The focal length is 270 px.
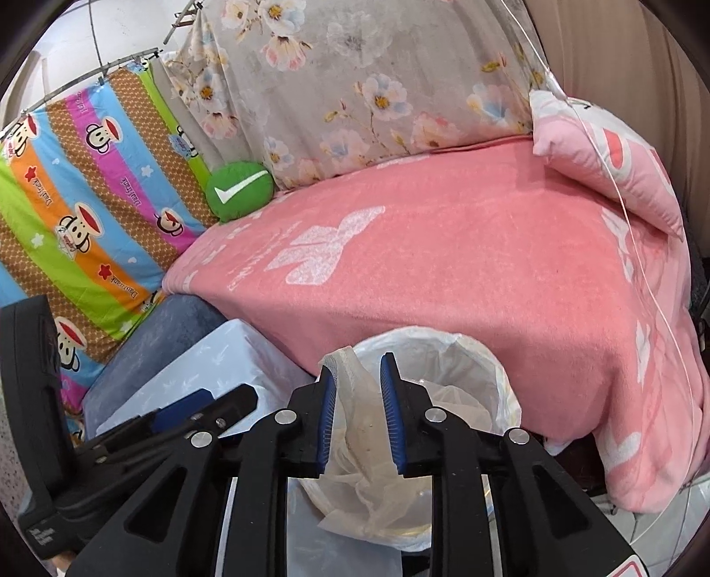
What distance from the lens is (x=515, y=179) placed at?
18.33 inches

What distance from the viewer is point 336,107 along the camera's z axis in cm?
79.0

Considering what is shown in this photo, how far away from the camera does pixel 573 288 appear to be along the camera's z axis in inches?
9.91

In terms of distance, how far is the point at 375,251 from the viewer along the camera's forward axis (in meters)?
0.48

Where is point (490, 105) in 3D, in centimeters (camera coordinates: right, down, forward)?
(38.4, -55.6, 57.7)

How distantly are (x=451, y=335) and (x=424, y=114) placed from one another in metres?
0.73

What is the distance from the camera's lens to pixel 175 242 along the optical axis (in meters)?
1.06

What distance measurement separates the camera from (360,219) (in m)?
0.60

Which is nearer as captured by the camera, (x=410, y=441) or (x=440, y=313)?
(x=410, y=441)

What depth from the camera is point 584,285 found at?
24.6 cm

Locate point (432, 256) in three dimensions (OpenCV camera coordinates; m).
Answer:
(0.115, -0.064, 0.405)

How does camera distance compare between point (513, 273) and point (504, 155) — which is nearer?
point (513, 273)

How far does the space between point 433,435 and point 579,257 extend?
35.1 centimetres

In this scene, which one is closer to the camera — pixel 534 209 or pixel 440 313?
pixel 440 313

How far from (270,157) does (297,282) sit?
0.89 metres

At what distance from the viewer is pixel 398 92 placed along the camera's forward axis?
0.67m

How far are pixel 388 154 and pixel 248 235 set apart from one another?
0.57 metres

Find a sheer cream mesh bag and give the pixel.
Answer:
(355, 444)
